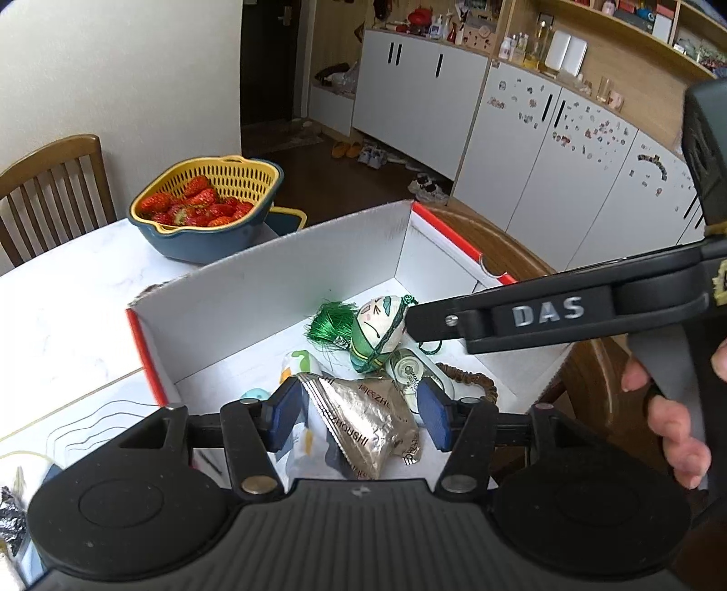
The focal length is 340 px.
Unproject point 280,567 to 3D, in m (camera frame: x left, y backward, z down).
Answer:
(0.012, -0.039, 0.040)

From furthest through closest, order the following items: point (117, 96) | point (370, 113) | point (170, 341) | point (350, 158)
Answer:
point (350, 158)
point (370, 113)
point (117, 96)
point (170, 341)

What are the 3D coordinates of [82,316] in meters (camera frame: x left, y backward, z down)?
(0.325, -0.302, 0.016)

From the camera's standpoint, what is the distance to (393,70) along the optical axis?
178.7 centimetres

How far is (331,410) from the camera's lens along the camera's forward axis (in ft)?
0.752

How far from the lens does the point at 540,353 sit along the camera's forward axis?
26.3cm

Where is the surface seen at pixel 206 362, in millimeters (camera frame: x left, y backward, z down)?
(139, -285, 54)

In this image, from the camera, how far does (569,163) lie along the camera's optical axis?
4.173 feet

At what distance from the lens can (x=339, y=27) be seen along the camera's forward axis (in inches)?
84.11

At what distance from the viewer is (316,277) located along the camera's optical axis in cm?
31.4

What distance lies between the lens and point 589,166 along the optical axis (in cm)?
119.3

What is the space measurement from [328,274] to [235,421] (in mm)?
243

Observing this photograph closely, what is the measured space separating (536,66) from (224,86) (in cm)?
154.7

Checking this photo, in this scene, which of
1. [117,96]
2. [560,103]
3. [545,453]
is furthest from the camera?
[560,103]

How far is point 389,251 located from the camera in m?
0.361

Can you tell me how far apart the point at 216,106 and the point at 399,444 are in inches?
47.22

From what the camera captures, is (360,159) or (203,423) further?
(360,159)

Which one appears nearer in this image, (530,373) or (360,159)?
(530,373)

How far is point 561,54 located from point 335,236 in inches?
74.07

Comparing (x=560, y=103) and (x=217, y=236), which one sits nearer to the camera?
(x=217, y=236)

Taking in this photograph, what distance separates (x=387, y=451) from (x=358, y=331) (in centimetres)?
10.6

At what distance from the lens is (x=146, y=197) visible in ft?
1.140

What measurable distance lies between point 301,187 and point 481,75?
1.240 m
